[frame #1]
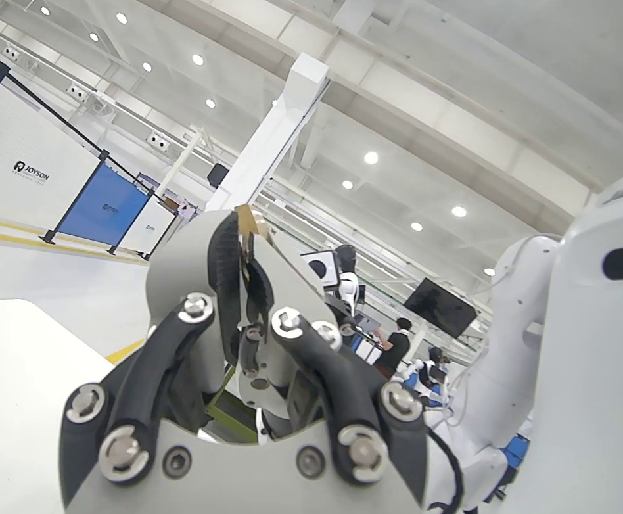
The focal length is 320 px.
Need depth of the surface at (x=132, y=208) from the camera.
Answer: 4.03 m
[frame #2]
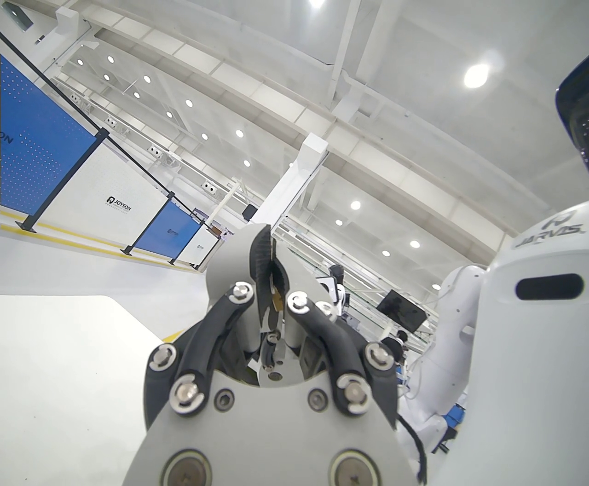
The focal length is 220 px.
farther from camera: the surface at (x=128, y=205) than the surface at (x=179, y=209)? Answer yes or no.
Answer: no
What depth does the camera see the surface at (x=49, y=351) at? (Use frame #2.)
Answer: 0.35 m
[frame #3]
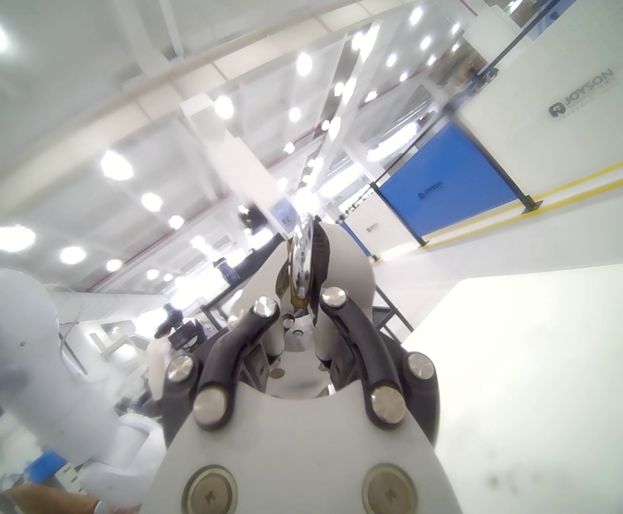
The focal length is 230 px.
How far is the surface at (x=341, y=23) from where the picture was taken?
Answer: 3.55 m
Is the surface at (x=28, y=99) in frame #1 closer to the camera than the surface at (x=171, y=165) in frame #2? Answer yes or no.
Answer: yes
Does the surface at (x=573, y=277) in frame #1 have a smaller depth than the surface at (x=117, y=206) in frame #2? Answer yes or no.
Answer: yes
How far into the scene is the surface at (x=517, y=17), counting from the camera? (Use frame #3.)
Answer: 3.94 m
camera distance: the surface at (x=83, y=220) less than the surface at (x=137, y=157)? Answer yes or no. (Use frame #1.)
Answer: yes
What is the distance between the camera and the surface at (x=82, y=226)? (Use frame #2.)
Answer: 2.38 m
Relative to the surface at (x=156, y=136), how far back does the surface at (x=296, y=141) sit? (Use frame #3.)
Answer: 2.11 m
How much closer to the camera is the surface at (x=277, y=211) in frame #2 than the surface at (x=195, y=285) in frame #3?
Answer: 2.45 m
